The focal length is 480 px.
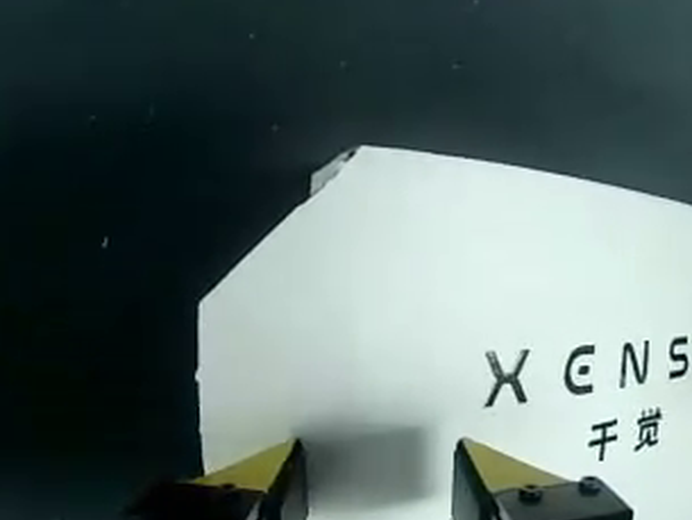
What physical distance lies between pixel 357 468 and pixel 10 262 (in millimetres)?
128

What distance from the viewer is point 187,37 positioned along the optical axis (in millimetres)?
141

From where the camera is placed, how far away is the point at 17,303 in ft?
0.434

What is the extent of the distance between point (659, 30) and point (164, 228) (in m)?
0.251

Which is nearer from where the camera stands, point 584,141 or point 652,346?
point 652,346

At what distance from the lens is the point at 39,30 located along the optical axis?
0.418 ft

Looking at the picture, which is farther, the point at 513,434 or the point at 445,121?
the point at 445,121

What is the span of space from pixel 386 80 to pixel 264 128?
0.046 meters

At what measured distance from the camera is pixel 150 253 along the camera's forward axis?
143 mm

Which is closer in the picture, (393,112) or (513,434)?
(513,434)

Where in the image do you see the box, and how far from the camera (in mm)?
(495,287), 129 mm

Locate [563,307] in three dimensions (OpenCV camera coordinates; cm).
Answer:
(6.6, 1.4, 13.5)

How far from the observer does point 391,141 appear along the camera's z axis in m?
0.160

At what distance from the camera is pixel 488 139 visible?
0.169 meters

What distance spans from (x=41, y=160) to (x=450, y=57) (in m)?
0.148

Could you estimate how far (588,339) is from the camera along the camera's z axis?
0.452ft

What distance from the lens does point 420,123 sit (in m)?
0.163

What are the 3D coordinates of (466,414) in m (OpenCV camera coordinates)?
(0.033, 0.043, 0.126)
